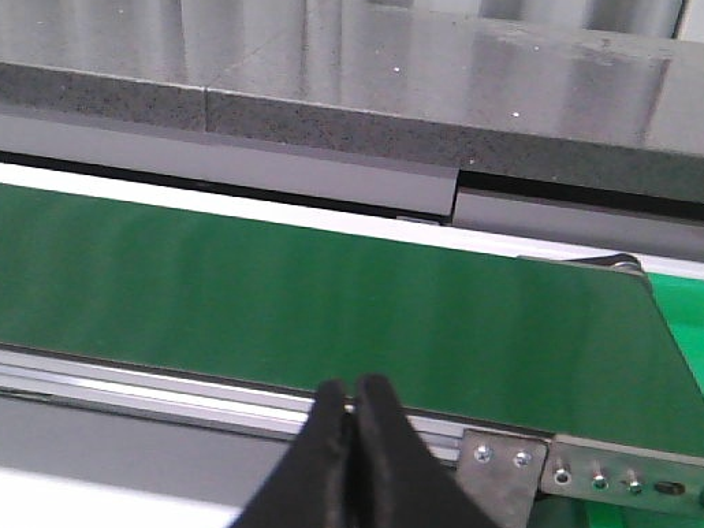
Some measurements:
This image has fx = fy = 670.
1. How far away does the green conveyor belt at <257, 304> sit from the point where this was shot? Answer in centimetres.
about 33.7 cm
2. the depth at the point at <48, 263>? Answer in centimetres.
about 35.0 cm
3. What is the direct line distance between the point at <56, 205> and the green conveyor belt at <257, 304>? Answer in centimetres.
about 15.9 cm
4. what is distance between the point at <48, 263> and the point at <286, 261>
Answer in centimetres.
about 12.3 cm
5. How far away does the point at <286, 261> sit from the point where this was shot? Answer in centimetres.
about 37.6 cm
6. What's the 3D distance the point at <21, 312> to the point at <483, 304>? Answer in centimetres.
about 22.6 cm
